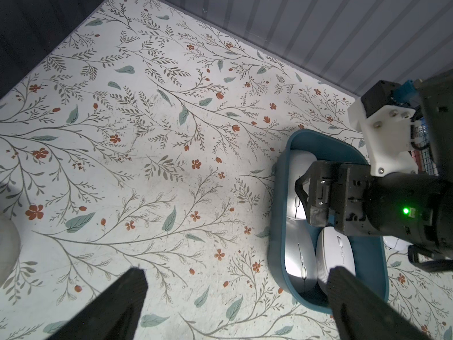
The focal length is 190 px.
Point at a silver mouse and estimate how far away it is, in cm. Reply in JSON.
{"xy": [300, 263], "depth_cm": 27.9}
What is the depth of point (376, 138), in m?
0.200
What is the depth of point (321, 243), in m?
0.305
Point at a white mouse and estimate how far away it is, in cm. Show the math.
Pixel: (335, 254)
Edges: (316, 260), (353, 258)
Span in pixels = sqrt((353 - 316)**2 + (260 - 258)**2) = 37 px
Real span ~ 6.0 cm
Distance = focal length * real span / span in pixels = 190 * 6.0 / 37 = 30.8 cm
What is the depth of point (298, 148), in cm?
35.7
